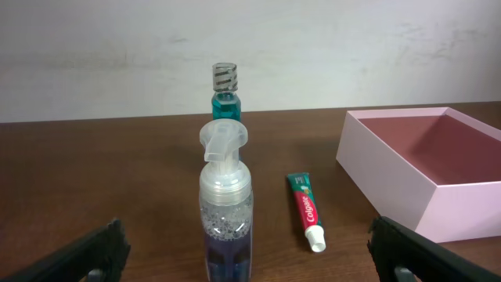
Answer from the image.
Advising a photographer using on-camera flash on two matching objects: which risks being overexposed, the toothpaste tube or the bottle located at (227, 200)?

the bottle

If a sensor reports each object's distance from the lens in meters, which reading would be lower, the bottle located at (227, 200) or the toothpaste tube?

the bottle

